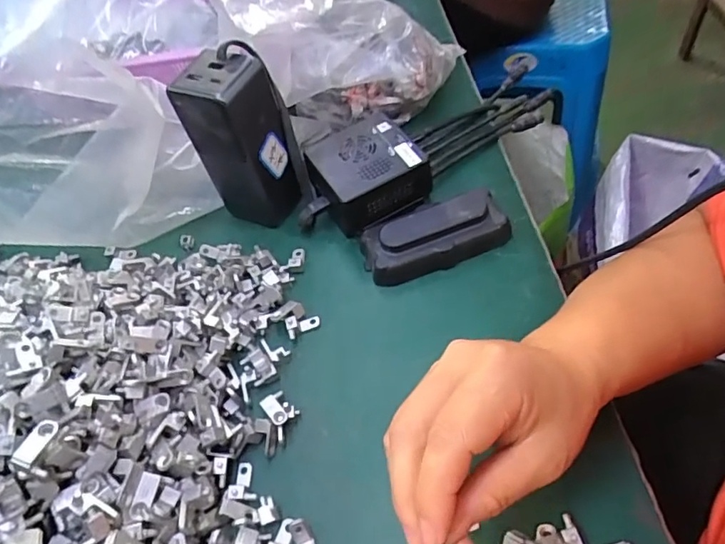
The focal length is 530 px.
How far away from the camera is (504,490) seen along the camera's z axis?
22.1 centimetres

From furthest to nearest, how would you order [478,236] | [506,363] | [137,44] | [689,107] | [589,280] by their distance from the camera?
[689,107] > [137,44] > [478,236] > [589,280] > [506,363]

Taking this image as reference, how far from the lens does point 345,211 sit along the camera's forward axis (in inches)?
15.51

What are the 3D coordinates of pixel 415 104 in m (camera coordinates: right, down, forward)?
(0.047, -0.147, 0.466)

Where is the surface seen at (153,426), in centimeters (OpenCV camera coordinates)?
(-12.0, 8.8, 30.3)

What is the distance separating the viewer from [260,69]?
368 millimetres

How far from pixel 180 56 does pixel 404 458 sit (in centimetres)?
40.7

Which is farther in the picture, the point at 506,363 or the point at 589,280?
the point at 589,280

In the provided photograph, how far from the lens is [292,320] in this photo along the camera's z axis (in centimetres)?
37.6

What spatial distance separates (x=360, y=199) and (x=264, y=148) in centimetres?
8.1

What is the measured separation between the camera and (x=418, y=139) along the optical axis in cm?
44.3

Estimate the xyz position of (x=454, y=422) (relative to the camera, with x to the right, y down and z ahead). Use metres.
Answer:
(0.036, 0.060, 0.210)

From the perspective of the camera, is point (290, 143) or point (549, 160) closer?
point (290, 143)

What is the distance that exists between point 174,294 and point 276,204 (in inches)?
4.20

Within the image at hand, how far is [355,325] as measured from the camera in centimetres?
38.1

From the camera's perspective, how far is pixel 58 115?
0.427 metres

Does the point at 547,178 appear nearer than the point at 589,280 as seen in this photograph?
No

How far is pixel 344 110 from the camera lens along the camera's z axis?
46.2 centimetres

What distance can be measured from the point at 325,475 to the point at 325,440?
0.069 feet

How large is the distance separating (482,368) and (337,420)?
0.149 m

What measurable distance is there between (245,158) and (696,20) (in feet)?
4.829

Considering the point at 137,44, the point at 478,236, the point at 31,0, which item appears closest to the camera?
the point at 478,236

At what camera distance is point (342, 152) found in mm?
413
